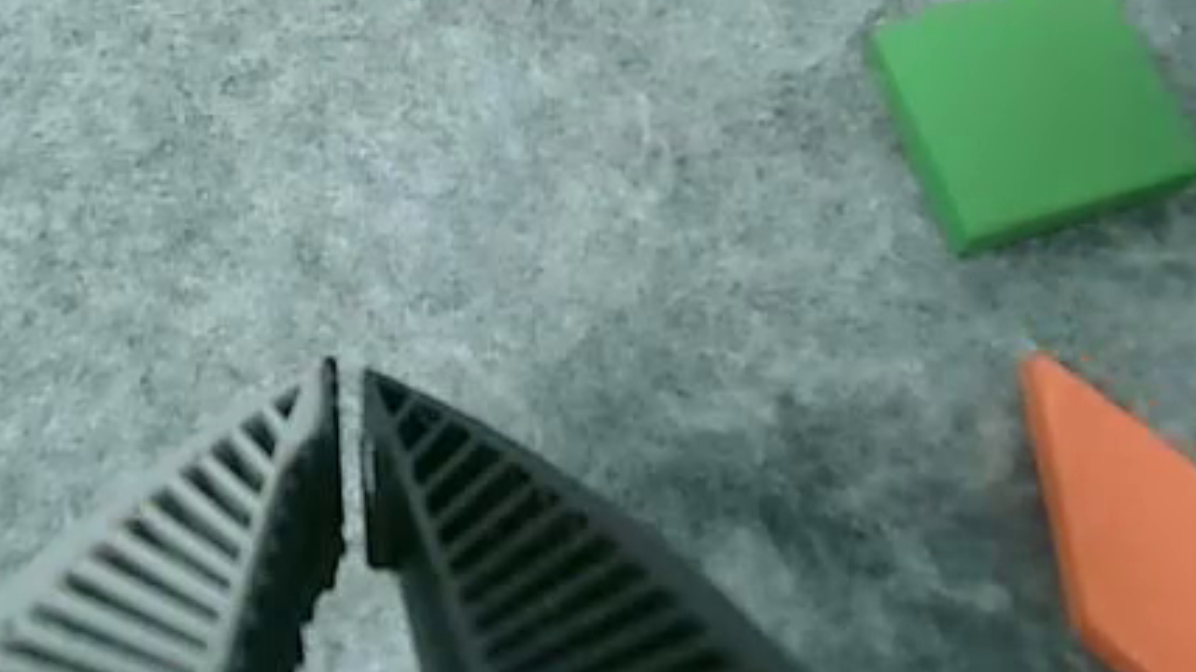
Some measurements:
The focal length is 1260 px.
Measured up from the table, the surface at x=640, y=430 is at 0mm.
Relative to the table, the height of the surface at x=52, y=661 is 91mm.
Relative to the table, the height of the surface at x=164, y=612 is 87mm.
